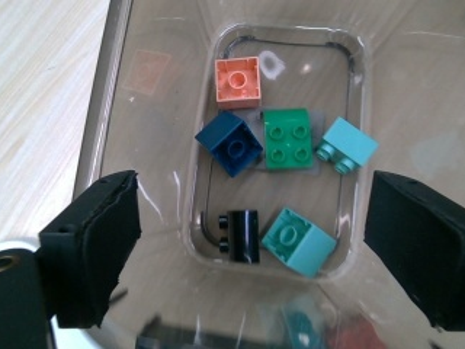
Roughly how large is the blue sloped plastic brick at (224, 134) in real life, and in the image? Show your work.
Physical size ≈ 4.0 cm
Opposite edges: (211, 120), (249, 161)
Size in the image = √((249 - 211)² + (161 - 120)²) = 56 px
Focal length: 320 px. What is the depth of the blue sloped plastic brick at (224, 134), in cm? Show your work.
Depth = focal length × physical size / size in the image = 320 × 4.0 / 56 = 22.9 cm
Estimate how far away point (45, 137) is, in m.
0.268
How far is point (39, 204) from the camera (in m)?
0.260
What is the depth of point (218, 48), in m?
0.260
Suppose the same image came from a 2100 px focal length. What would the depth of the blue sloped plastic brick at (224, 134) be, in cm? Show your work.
Depth = focal length × physical size / size in the image = 2100 × 4.0 / 56 = 150.0 cm
